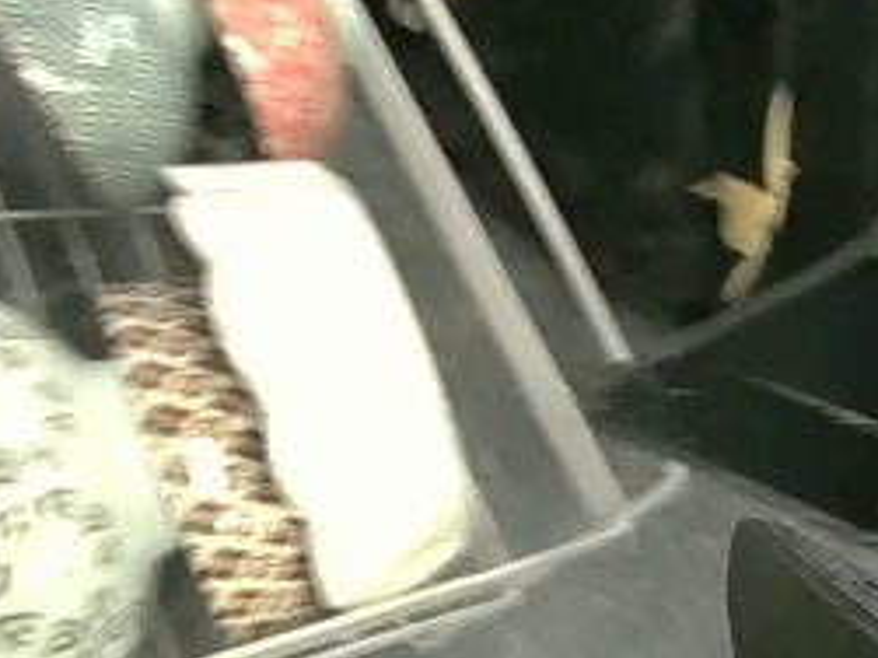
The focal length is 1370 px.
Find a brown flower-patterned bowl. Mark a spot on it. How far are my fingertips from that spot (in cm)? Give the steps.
Where the fingertips would meet: at (325, 556), depth ≈ 14.9 cm
Brown flower-patterned bowl: at (243, 537), depth ≈ 32.8 cm
Ahead = object depth − fingertip depth = 32.8 − 14.9 = 17.9 cm
Right of the fingertips ≈ -2.3 cm
Down from the fingertips ≈ 1.9 cm
Total distance = √(ahead² + right² + down²) = √(17.9² + (-2.3)² + 1.9²) = 18.1 cm
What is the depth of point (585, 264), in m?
0.660
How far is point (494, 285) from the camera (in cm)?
45.8
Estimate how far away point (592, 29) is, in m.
0.581
